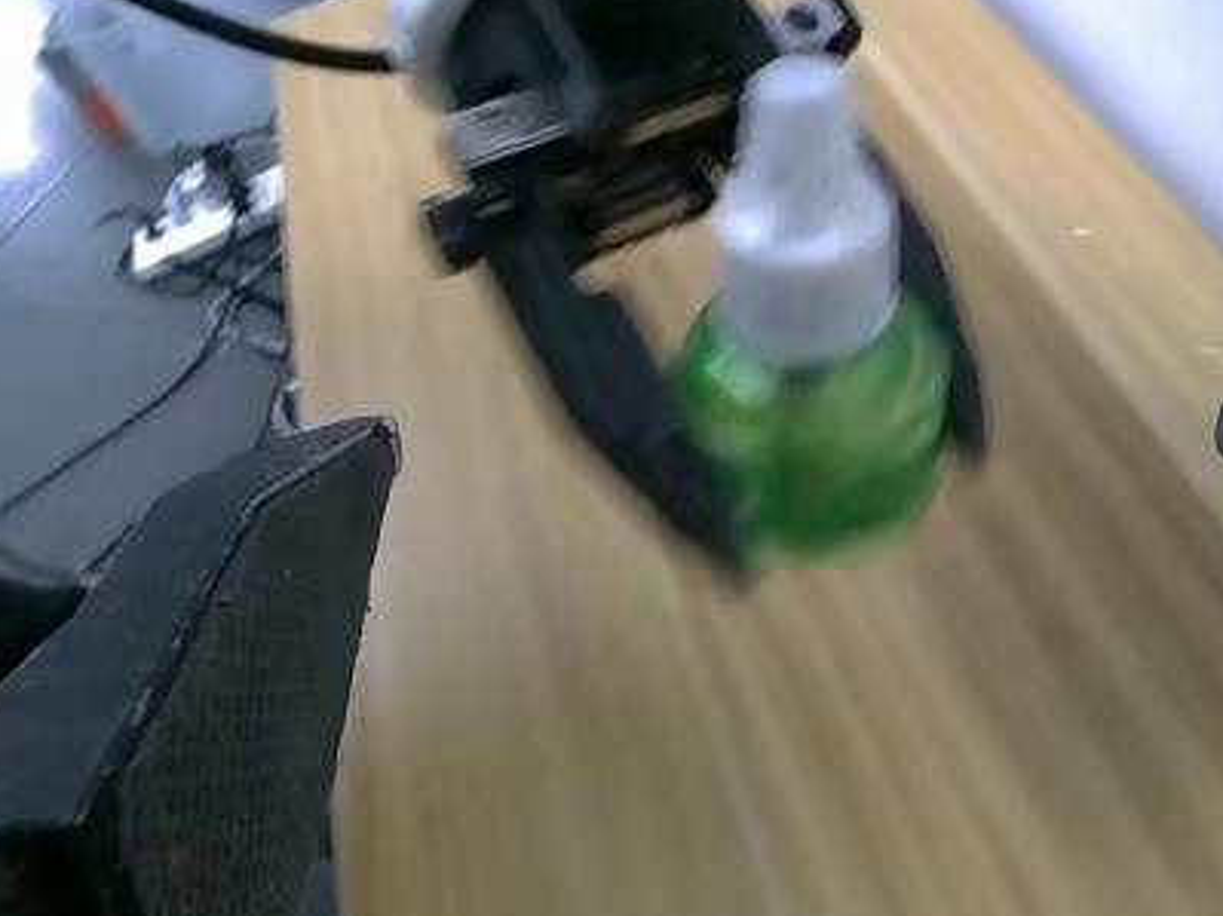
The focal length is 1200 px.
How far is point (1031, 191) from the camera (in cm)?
41.3
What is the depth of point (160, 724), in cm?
6.2
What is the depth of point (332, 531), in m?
0.087
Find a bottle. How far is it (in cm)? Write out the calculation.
Position in the image: (810, 378)
Edges: (681, 352), (895, 276)
Apparent size = √((895 − 681)² + (352 − 276)²) = 227 px
Actual size ≈ 3.5 cm
Distance = focal length × actual size ÷ apparent size = 1200 × 3.5 ÷ 227 = 18.5 cm
